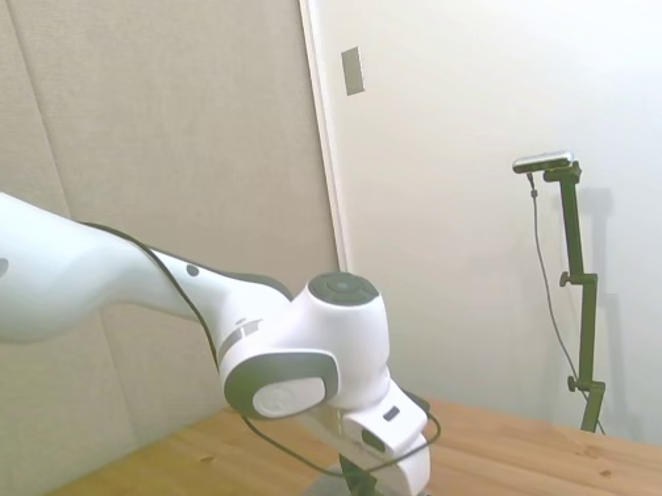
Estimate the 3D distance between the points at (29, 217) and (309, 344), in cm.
24.5
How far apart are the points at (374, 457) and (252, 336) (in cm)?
21.8
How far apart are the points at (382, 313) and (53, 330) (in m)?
0.282
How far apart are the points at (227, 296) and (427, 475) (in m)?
0.308
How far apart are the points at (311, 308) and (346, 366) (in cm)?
7.2
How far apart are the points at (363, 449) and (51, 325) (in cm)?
35.8
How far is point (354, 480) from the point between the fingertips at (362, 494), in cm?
3.4
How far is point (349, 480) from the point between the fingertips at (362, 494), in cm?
3.5
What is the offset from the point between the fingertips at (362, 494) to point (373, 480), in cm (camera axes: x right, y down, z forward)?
1.5, -2.8, -3.1
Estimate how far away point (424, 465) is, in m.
0.594
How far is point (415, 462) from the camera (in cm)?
57.7
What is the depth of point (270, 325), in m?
0.504
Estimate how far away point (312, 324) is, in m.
0.496
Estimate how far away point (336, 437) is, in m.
0.649
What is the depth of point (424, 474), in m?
0.600
